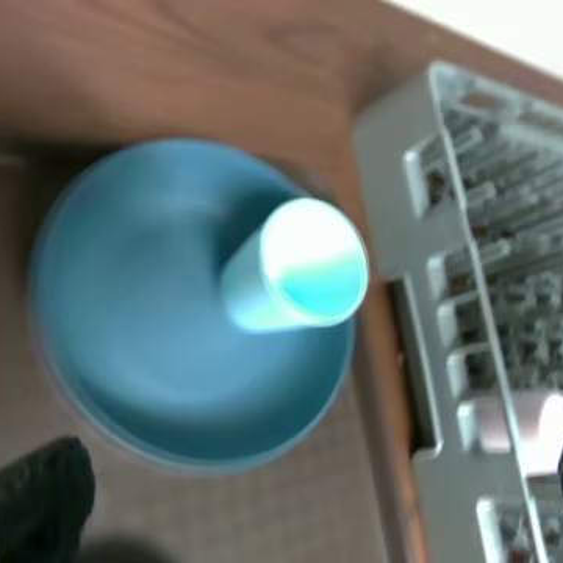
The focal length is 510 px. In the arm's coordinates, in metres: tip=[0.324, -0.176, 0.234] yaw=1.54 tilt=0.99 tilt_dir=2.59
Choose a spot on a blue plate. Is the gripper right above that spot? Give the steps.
Blue plate: at (132, 327)
Where the gripper would land: (55, 464)
Error right in the image ≈ 0.029 m
Error up in the image ≈ 0.080 m
Image right, in the arm's axes = (cos(yaw), sin(yaw)) = (cos(1.54), sin(1.54)) = (0.031, 1.000)
Image up, in the arm's axes = (-sin(yaw), cos(yaw)) = (-1.000, 0.031)
Move = error right × image right + error up × image up = 0.029 × (0.031, 1.000) + 0.080 × (-1.000, 0.031) = (-0.079, 0.031) m
Target = tip + move = (0.324, -0.176) + (-0.079, 0.031) = (0.245, -0.145) m
Length of the move = √((-0.079)² + 0.031²) = 0.085 m
Lined up (within 0.02 m)? 0.085 ≥ 0.02, so no
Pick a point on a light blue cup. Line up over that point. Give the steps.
Light blue cup: at (294, 268)
Where the gripper would land: (55, 464)
Error right in the image ≈ 0.122 m
Error up in the image ≈ 0.130 m
Image right, in the arm's axes = (cos(yaw), sin(yaw)) = (cos(1.54), sin(1.54)) = (0.031, 1.000)
Image up, in the arm's axes = (-sin(yaw), cos(yaw)) = (-1.000, 0.031)
Move = error right × image right + error up × image up = 0.122 × (0.031, 1.000) + 0.130 × (-1.000, 0.031) = (-0.126, 0.126) m
Target = tip + move = (0.324, -0.176) + (-0.126, 0.126) = (0.198, -0.050) m
Length of the move = √((-0.126)² + 0.126²) = 0.178 m
Lined up already (within 0.02 m)? 0.178 ≥ 0.02, so no
